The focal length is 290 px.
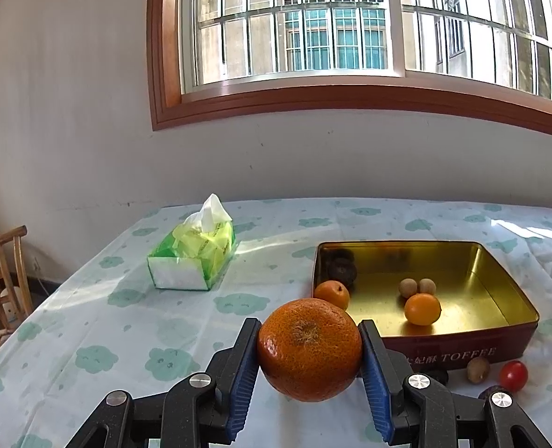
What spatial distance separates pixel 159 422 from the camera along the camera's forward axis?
62 mm

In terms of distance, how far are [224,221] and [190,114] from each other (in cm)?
51.4

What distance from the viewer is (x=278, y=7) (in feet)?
2.680

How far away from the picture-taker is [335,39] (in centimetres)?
82.2

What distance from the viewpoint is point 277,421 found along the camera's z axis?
19.3 cm

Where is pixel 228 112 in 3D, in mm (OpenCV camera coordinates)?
(-143, -324, 782)

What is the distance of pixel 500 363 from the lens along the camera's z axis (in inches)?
7.68

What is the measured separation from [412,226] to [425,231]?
0.031 m

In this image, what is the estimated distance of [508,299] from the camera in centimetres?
24.3

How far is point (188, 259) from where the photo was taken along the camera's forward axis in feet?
1.211

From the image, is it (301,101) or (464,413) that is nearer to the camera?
(464,413)

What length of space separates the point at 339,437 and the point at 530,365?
21.3cm

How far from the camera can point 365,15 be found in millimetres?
755

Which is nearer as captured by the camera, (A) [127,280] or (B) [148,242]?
(A) [127,280]

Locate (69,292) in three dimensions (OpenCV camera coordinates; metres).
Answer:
(-0.367, 0.108, 0.399)

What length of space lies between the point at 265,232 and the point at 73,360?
0.394m

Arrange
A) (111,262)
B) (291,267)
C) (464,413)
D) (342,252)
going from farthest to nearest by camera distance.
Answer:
(111,262), (291,267), (342,252), (464,413)
